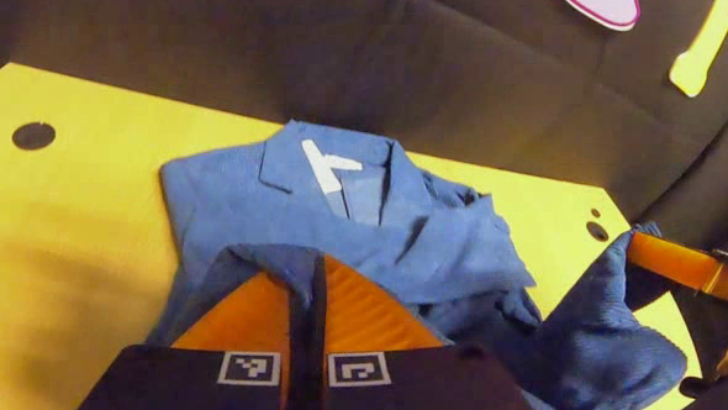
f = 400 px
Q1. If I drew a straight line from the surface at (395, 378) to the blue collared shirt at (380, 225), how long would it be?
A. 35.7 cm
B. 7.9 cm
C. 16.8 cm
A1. A.

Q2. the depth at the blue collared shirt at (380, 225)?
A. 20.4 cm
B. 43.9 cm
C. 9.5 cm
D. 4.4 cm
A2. B.

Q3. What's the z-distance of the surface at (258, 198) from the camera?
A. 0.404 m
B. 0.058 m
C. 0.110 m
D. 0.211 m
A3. A.

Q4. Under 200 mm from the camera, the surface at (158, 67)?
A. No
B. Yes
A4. A.

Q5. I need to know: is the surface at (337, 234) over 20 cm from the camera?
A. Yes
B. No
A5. A.

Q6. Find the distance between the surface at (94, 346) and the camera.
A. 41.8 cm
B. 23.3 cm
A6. B.

